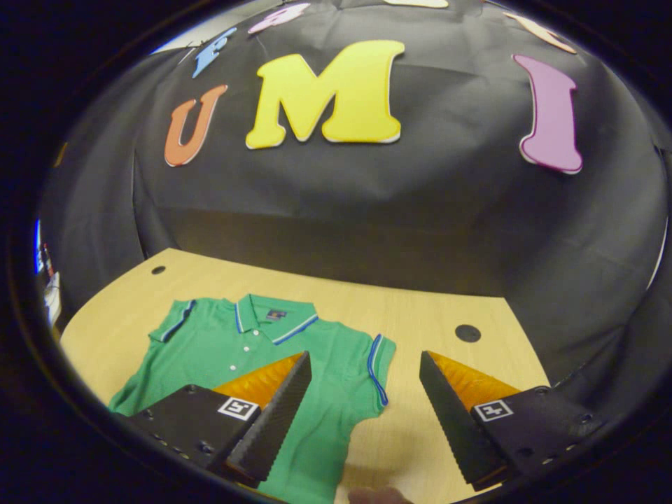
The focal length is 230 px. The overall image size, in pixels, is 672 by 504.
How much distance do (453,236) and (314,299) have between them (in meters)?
0.309

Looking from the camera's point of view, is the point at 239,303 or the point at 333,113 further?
the point at 239,303

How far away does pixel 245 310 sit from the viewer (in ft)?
1.309

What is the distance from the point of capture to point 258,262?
56.5 cm

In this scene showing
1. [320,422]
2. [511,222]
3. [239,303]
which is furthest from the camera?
[239,303]

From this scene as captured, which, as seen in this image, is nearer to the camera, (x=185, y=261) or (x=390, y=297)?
(x=390, y=297)

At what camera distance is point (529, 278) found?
0.355m

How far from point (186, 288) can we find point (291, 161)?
42.0cm

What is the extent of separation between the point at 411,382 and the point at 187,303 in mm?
473

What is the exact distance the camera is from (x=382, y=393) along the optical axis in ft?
0.772

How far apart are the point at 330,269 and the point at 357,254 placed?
8.5 cm

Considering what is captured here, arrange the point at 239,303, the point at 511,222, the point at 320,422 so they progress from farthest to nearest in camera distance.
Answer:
the point at 239,303, the point at 511,222, the point at 320,422

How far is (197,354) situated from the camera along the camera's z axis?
0.277m

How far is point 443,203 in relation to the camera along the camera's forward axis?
1.138ft

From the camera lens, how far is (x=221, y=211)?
0.505 m

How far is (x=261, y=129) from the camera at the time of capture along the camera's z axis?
39.9 cm

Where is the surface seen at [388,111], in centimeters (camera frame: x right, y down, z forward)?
(8.0, -27.7, 30.8)

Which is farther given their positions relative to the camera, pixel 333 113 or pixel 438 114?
pixel 333 113

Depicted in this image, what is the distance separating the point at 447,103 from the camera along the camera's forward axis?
266mm

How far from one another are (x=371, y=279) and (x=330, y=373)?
0.266 metres

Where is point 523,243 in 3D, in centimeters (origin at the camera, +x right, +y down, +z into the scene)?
(36.8, -2.3, 33.0)

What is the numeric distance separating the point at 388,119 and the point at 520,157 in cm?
24.4

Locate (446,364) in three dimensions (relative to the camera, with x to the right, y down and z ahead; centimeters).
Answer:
(6.4, 7.7, 10.7)
